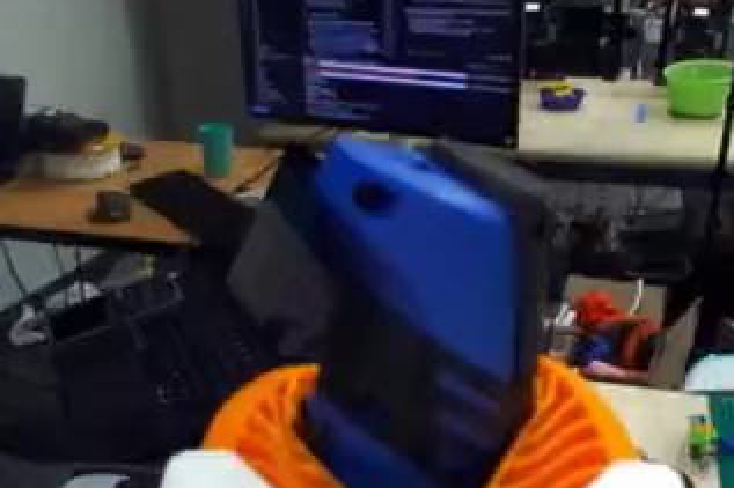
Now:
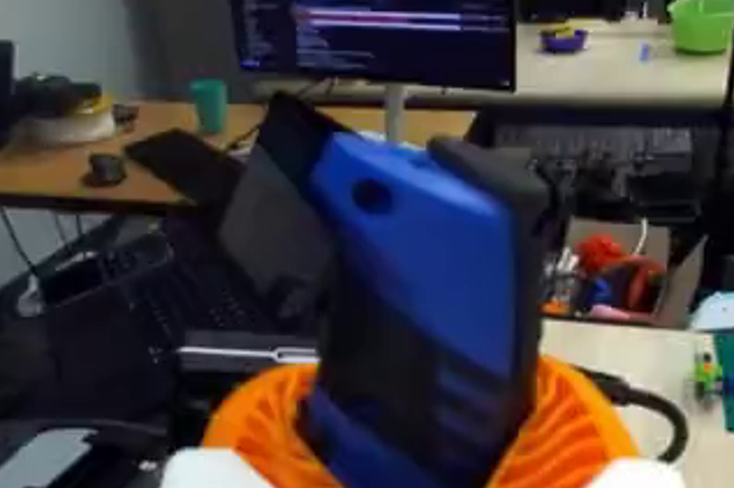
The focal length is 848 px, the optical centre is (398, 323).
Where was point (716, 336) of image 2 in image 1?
[710, 398]
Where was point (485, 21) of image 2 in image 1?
[491, 82]
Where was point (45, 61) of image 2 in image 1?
[52, 98]
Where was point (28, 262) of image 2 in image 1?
[24, 292]
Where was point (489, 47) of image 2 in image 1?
[494, 105]
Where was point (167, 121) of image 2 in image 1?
[174, 161]
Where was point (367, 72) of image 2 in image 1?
[373, 124]
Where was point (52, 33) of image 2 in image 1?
[59, 71]
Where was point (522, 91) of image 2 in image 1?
[523, 146]
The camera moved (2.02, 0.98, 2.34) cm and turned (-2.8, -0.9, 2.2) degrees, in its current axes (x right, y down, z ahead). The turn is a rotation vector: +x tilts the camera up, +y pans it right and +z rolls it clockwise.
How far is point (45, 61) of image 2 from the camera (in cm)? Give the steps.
Same point in image 1: (52, 98)
Lens distortion: small
Corrected for the turn = (52, 98) rotated by (2.8, 0.9, -2.2) degrees = (54, 68)
Parallax in x = 54 - 45 = 9 px, too small to triangulate
Depth ~ 316.2 cm
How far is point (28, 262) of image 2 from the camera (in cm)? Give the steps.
Same point in image 1: (24, 292)
Lens distortion: small
Corrected for the turn = (24, 292) rotated by (2.8, 0.9, -2.2) degrees = (37, 265)
Parallax in x = 37 - 28 = 9 px, too small to triangulate
Depth ~ 317.2 cm
